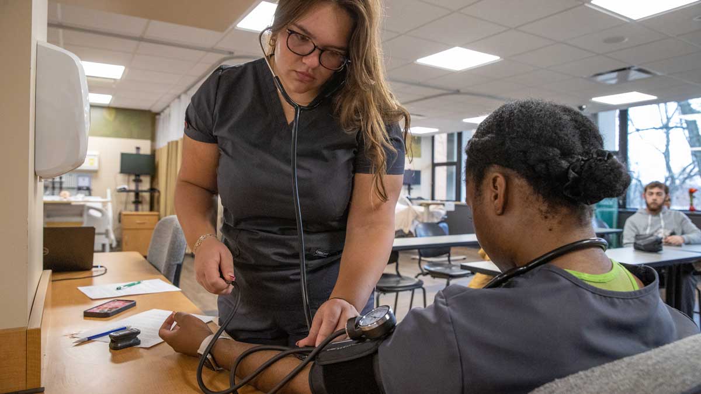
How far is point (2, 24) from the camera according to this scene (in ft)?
2.46

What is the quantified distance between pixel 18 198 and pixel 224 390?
1.52 feet

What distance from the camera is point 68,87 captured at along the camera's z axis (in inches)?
36.2

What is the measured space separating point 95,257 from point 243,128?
194cm

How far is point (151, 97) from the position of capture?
298 inches

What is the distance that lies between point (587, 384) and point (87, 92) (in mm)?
1044

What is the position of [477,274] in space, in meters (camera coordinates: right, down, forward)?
(0.78, 0.47, 2.88)

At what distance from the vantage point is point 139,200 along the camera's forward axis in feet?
28.5

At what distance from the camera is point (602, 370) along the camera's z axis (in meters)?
0.47

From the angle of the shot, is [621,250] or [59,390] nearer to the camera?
[59,390]

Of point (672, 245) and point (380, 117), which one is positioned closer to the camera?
point (380, 117)

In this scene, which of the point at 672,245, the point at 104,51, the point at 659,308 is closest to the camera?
the point at 659,308

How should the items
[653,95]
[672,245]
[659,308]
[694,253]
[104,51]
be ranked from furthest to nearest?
[653,95] → [104,51] → [672,245] → [694,253] → [659,308]

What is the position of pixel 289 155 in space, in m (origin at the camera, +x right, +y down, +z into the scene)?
(-0.12, -0.08, 0.90)

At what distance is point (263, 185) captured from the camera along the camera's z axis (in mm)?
900

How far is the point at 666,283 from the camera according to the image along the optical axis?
3.54m

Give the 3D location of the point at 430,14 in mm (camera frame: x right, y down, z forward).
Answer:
(645, -1480, 3789)

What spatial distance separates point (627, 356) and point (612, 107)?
8159mm

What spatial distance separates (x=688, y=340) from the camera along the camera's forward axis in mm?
501

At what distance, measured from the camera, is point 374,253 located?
0.91 metres

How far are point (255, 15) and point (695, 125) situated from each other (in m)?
6.51

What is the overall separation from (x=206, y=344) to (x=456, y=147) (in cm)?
1048
